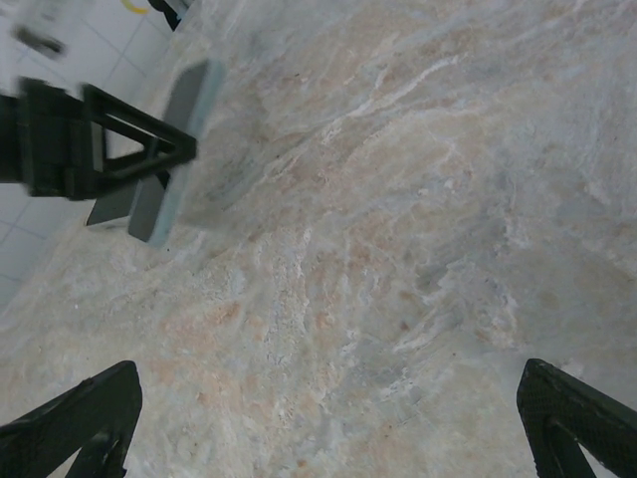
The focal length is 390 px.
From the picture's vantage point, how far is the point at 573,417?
74 mm

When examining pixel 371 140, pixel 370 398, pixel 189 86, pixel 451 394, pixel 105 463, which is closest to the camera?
pixel 105 463

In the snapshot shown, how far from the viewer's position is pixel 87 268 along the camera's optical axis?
43.6 centimetres

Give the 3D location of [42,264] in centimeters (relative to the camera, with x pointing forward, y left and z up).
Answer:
(50.9, 37.0, -3.3)

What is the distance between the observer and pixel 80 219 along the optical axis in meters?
0.50

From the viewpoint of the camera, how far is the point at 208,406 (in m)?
0.26

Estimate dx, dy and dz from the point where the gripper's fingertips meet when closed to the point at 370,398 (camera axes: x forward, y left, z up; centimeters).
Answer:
(11.1, -2.4, -5.0)

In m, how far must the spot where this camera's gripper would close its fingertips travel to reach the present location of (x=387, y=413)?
0.12

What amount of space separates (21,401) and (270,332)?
1.060 feet

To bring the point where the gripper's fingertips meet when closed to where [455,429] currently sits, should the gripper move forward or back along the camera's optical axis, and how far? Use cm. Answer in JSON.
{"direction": "forward", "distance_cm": 8.4}

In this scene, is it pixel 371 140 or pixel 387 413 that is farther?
pixel 371 140

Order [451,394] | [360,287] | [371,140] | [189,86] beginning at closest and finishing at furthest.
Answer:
[451,394], [360,287], [371,140], [189,86]

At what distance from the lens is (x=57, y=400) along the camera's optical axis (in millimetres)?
72

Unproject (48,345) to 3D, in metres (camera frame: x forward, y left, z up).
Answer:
(0.413, 0.294, -0.113)

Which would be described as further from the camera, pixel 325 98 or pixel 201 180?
pixel 201 180

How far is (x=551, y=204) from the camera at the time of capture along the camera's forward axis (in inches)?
7.74

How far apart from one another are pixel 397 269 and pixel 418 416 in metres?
0.08

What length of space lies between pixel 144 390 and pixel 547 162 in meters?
0.32

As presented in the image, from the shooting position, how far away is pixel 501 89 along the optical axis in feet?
0.79

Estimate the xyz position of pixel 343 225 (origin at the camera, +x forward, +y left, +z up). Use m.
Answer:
(0.263, -0.014, 0.009)

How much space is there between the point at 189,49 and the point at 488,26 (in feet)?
1.39

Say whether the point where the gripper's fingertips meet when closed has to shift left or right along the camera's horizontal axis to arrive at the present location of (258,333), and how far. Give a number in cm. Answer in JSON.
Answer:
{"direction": "left", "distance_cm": 4.6}

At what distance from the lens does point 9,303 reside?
51.5cm

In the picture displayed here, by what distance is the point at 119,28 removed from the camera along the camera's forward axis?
0.60 m

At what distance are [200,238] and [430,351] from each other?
225 mm

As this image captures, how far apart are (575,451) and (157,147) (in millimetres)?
283

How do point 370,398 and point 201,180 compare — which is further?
point 201,180
